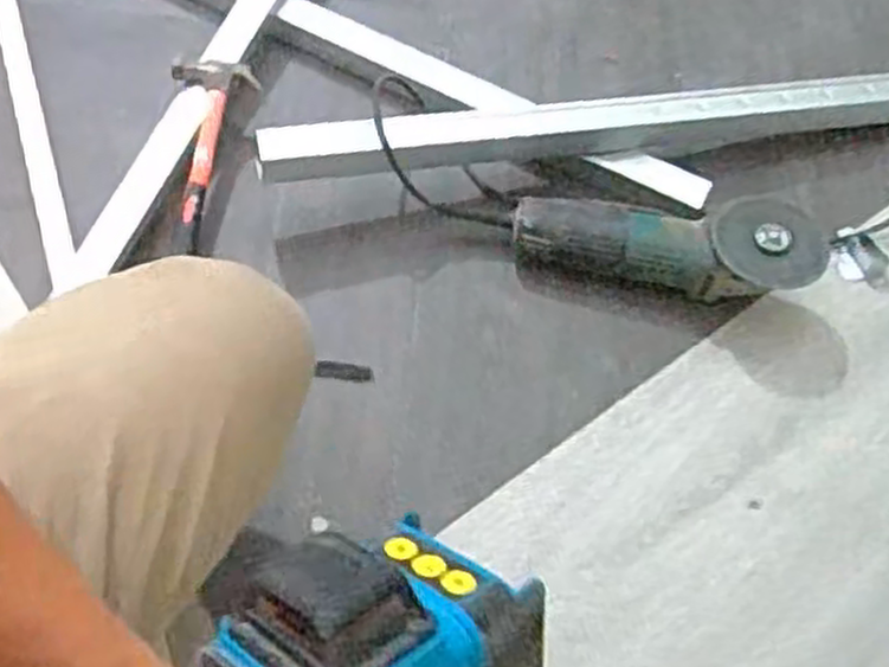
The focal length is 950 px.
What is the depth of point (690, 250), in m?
0.869
